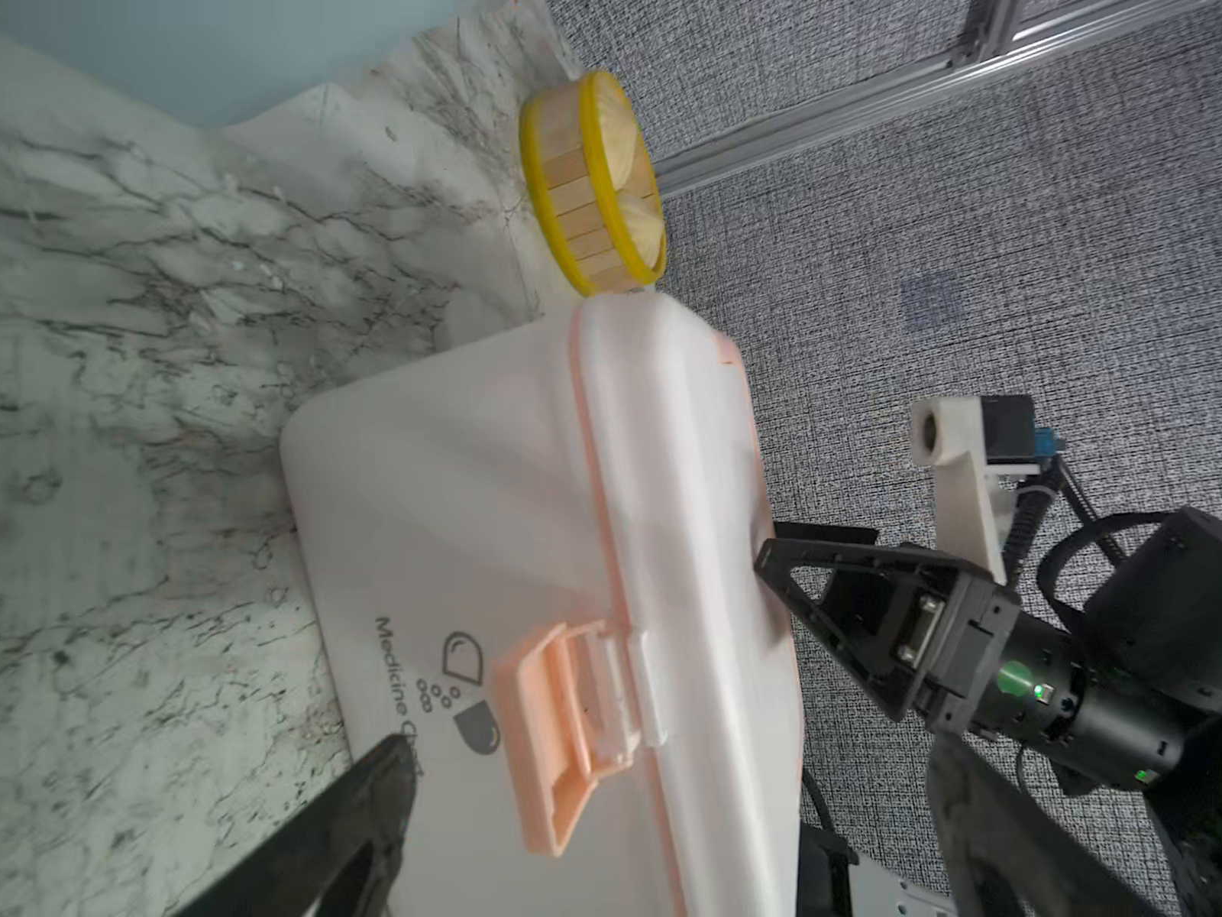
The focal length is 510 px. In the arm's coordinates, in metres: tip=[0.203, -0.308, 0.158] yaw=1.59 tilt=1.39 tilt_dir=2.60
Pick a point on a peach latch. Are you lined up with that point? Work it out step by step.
Peach latch: at (570, 730)
Going straight down, the gripper lands at: (136, 766)
Gap right in the picture: about 0.040 m
Gap up in the picture: about 0.007 m
Picture right, in the arm's axes = (cos(yaw), sin(yaw)) = (cos(1.59), sin(1.59)) = (-0.019, 1.000)
Picture up, in the arm's axes = (-sin(yaw), cos(yaw)) = (-1.000, -0.019)
Move = gap right * picture right + gap up * picture up = 0.040 * (-0.019, 1.000) + 0.007 * (-1.000, -0.019) = (-0.008, 0.040) m
New position = tip + move = (0.203, -0.308) + (-0.008, 0.040) = (0.195, -0.268) m
Length of the move = sqrt((-0.008)^2 + 0.040^2) = 0.041 m
Lined up (within 0.02 m)? 0.041 >= 0.02, so no
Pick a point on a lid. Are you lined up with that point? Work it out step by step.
Lid: at (692, 651)
Going straight down, the gripper lands at: (136, 766)
Gap right in the picture: about 0.046 m
Gap up in the picture: about 0.026 m
Picture right, in the arm's axes = (cos(yaw), sin(yaw)) = (cos(1.59), sin(1.59)) = (-0.019, 1.000)
Picture up, in the arm's axes = (-sin(yaw), cos(yaw)) = (-1.000, -0.019)
Move = gap right * picture right + gap up * picture up = 0.046 * (-0.019, 1.000) + 0.026 * (-1.000, -0.019) = (-0.027, 0.046) m
New position = tip + move = (0.203, -0.308) + (-0.027, 0.046) = (0.176, -0.262) m
Length of the move = sqrt((-0.027)^2 + 0.046^2) = 0.053 m
Lined up (within 0.02 m)? 0.053 >= 0.02, so no
